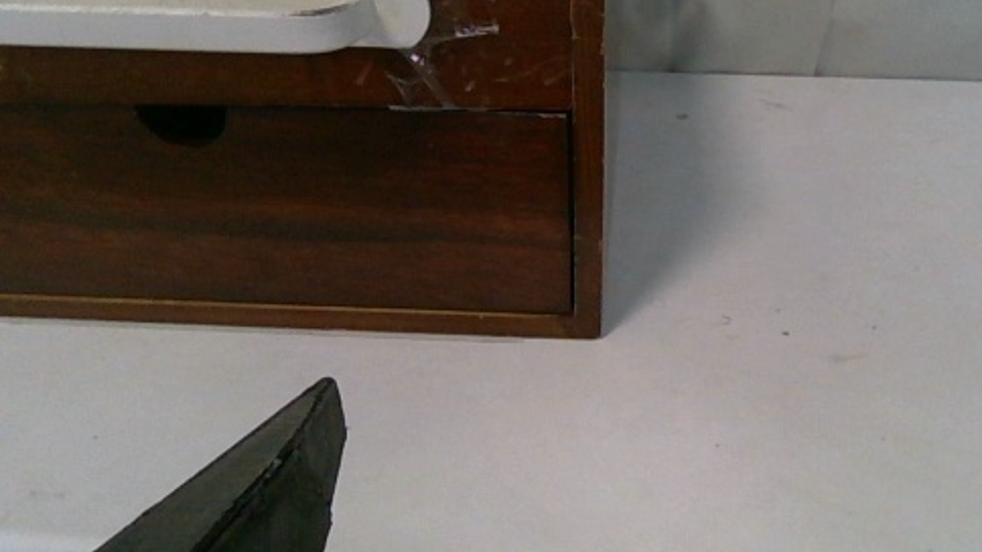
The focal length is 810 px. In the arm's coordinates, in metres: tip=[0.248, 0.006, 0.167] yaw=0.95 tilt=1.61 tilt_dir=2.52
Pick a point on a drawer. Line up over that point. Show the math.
Drawer: at (224, 214)
Where the gripper would land: below the image
Gap right in the image ≈ -0.173 m
Gap up in the image ≈ 0.237 m
Image right, in the arm's axes = (cos(yaw), sin(yaw)) = (cos(0.95), sin(0.95)) = (0.582, 0.813)
Image up, in the arm's axes = (-sin(yaw), cos(yaw)) = (-0.813, 0.582)
Move = gap right × image right + gap up × image up = -0.173 × (0.582, 0.813) + 0.237 × (-0.813, 0.582) = (-0.293, -0.003) m
Goal = tip + move = (0.248, 0.006) + (-0.293, -0.003) = (-0.045, 0.003) m
Distance to move = √((-0.293)² + (-0.003)²) = 0.293 m
Lined up to begin with (within 0.02 m)? 0.293 ≥ 0.02, so no
